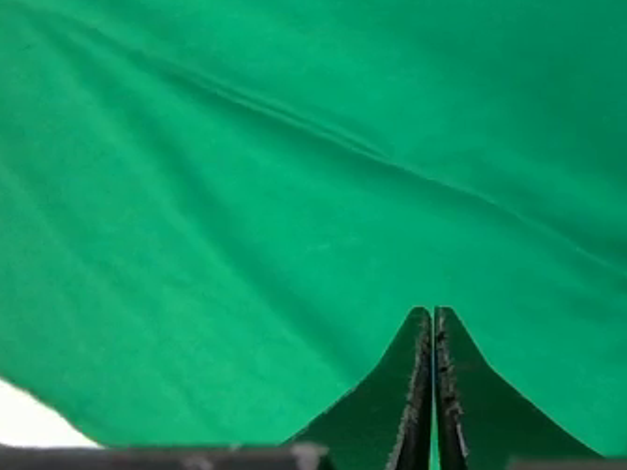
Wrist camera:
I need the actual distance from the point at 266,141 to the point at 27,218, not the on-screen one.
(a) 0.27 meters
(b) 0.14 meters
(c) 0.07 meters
(b) 0.14 meters

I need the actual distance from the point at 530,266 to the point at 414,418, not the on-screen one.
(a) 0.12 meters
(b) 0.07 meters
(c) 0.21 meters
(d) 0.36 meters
(a) 0.12 meters

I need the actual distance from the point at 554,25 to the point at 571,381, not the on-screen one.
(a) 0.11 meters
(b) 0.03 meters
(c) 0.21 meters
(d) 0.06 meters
(a) 0.11 meters

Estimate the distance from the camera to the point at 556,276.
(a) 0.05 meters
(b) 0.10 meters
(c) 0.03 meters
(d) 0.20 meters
(d) 0.20 meters

